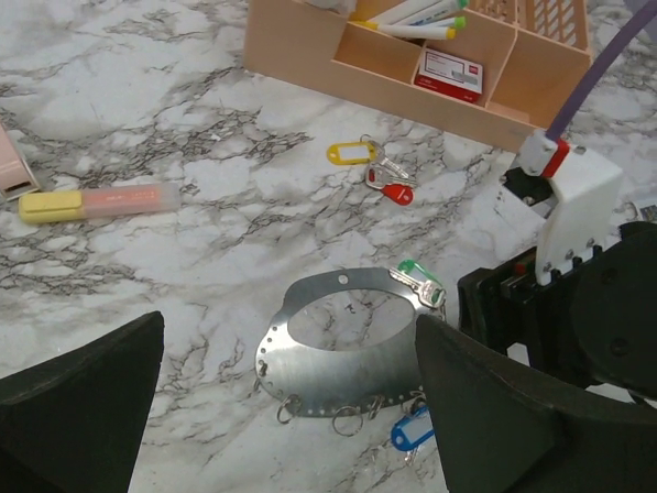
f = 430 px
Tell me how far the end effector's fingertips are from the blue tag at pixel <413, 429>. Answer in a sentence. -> Measured from the fingertips, the blue tag at pixel <413, 429> is 239 millimeters away.
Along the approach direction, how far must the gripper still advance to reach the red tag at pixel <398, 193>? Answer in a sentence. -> In the gripper's forward direction, the gap from the tips to the red tag at pixel <398, 193> measures 241 millimeters.
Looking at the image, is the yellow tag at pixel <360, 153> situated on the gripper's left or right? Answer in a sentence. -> The side of the gripper that the yellow tag at pixel <360, 153> is on is the right.
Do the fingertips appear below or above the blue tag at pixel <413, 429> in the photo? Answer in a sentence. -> In the photo, the fingertips are above the blue tag at pixel <413, 429>.
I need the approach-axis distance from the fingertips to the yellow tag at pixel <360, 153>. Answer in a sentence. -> The fingertips would come level with the yellow tag at pixel <360, 153> after a forward move of 272 millimeters.
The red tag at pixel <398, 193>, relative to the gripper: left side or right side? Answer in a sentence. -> Horizontally, the red tag at pixel <398, 193> is offset from the gripper to the right.
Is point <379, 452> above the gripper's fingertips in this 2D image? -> No.
